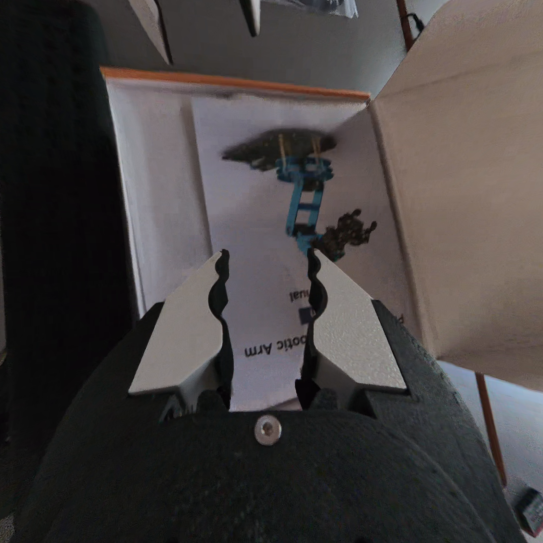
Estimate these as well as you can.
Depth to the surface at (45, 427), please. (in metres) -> around 0.206 m
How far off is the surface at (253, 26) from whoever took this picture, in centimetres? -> around 16.8 cm
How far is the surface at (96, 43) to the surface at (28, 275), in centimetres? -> around 27.0 cm
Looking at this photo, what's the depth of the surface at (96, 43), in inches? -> around 10.3 in
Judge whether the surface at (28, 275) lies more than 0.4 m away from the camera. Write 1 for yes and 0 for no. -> 0
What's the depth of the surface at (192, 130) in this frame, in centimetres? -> around 22.7 cm
